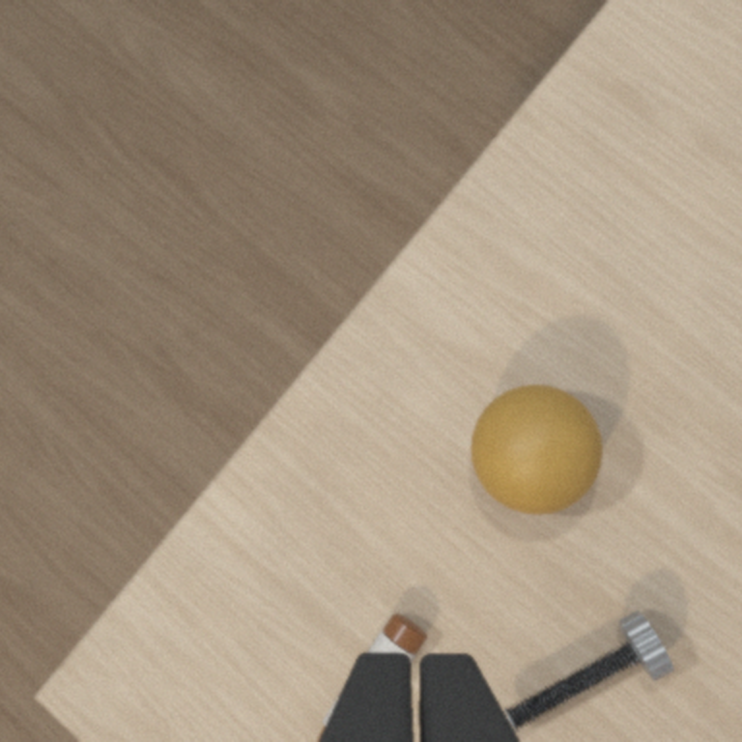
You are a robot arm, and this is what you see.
The side-to-side move that centers the gripper on the ball seen at (x=536, y=449) is 58 mm to the right.
The side-to-side move that centers the gripper on the bolt seen at (x=599, y=671) is 90 mm to the right.
The side-to-side move that centers the gripper on point (x=617, y=346) is 105 mm to the right.
